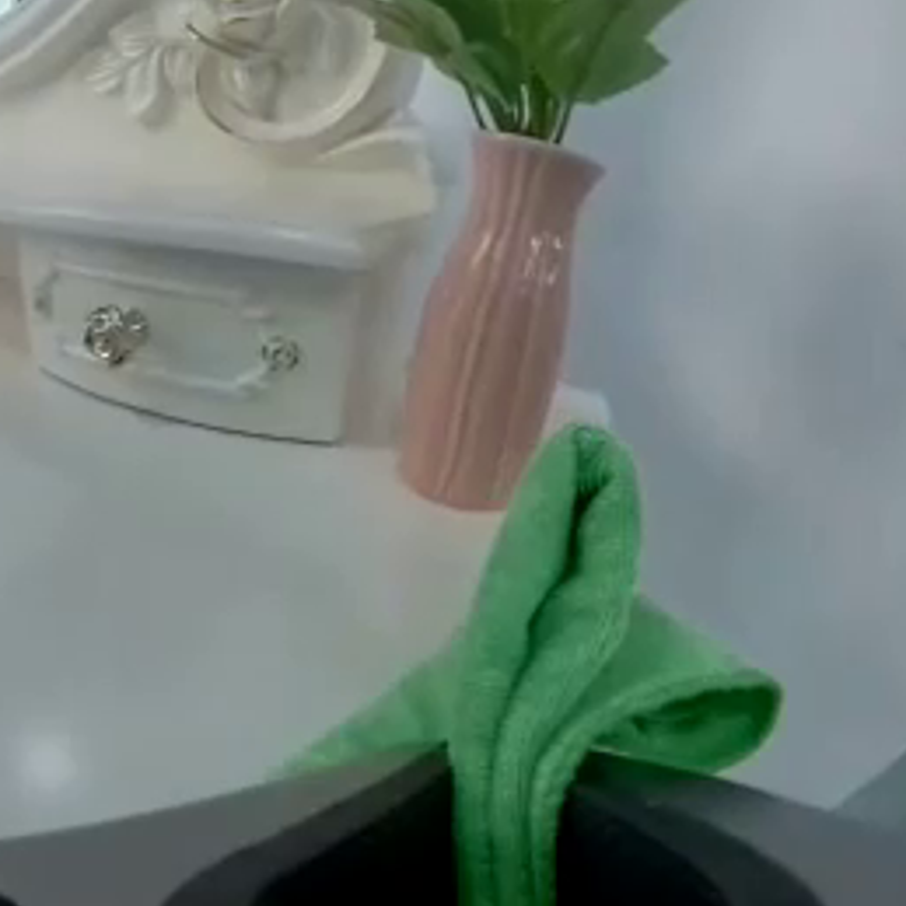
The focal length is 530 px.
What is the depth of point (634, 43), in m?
0.122
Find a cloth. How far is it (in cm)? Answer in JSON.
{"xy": [561, 652], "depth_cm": 9.5}
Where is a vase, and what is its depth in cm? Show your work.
Location: (487, 323)
Edges: (425, 305), (563, 342)
Apparent size = √((563 − 425)² + (342 − 305)²) = 143 px
Real size ≈ 4.8 cm
Distance = focal length × real size / apparent size = 530 × 4.8 / 143 = 17.8 cm
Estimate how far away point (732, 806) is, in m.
0.073
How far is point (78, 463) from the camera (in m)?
0.174
